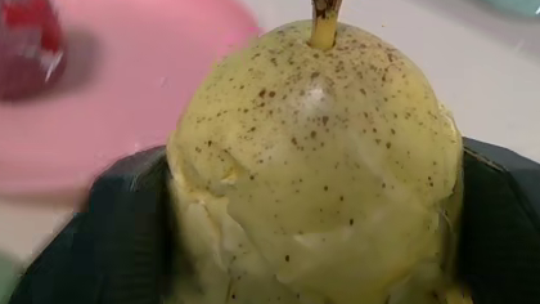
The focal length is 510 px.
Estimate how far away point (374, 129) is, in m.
0.073
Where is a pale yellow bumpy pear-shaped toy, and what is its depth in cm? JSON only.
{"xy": [314, 150], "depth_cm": 7.2}
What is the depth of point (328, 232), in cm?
7.2
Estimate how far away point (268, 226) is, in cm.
7.3
